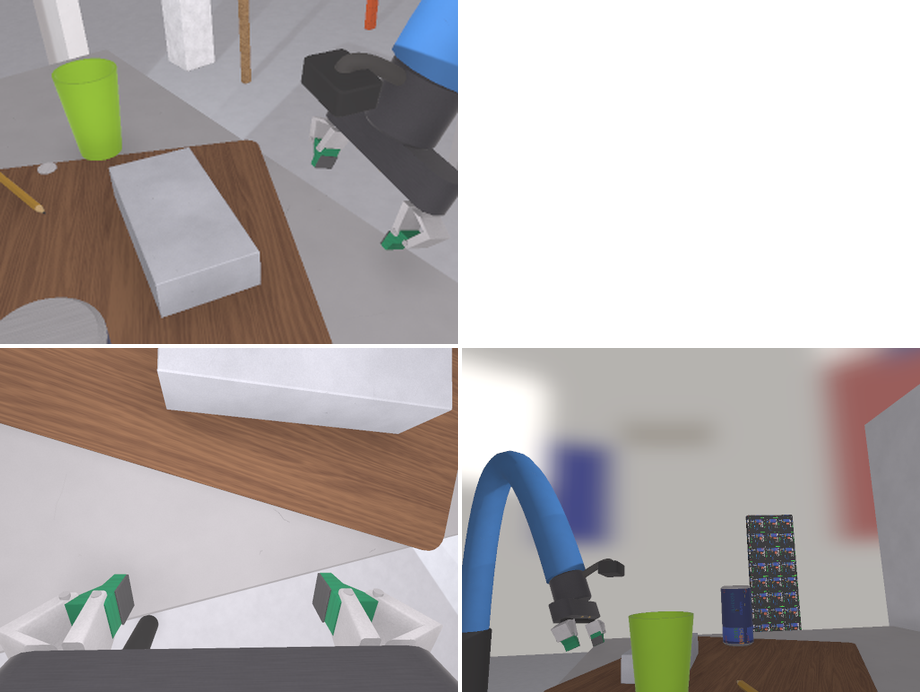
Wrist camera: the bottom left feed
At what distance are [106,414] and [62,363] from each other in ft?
0.13

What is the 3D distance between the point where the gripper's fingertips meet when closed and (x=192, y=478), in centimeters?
7.7

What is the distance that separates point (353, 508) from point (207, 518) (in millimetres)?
115

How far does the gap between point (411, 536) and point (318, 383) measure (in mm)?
144

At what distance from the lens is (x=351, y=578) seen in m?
1.13

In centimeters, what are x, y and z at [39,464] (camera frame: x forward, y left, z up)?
(13.5, 12.0, 3.5)

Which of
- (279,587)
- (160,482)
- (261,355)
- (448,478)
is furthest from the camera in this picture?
(279,587)

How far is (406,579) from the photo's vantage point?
46.66 inches

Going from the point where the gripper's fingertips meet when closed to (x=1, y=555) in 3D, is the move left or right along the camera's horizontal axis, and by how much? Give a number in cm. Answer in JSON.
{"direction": "left", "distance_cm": 13.6}

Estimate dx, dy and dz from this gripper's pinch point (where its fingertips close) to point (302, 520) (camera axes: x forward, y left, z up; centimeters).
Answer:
(3.4, -5.9, 4.1)

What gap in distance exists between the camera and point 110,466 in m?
0.14

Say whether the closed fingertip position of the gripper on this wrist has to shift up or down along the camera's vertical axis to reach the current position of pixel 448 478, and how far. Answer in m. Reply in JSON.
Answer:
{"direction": "up", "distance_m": 0.077}

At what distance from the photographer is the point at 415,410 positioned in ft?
0.45

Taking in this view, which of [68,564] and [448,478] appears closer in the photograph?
[68,564]

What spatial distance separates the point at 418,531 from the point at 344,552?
0.224 feet

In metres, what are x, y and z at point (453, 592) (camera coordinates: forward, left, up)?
(1.233, -1.301, -0.420)

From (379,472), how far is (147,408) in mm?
182

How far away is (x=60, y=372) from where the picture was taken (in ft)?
0.45

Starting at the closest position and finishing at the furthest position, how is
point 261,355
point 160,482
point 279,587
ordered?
point 261,355 < point 160,482 < point 279,587

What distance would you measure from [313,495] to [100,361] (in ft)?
0.57

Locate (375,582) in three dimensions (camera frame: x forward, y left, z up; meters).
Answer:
(1.155, -0.792, -0.339)

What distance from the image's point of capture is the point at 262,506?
0.16 meters

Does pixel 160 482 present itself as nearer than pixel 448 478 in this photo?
Yes

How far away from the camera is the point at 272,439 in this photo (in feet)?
0.52

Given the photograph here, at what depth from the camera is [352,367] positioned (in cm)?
12.6

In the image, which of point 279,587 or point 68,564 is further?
point 279,587

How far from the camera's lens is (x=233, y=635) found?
1029 millimetres
